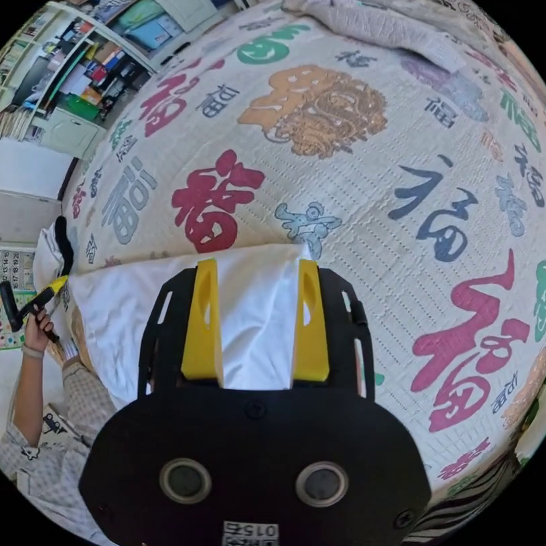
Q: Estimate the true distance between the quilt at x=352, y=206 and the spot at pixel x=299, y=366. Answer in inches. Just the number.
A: 5.7
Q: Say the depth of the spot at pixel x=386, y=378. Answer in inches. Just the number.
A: 5.6
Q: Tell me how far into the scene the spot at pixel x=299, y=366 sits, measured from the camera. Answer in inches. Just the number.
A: 2.5
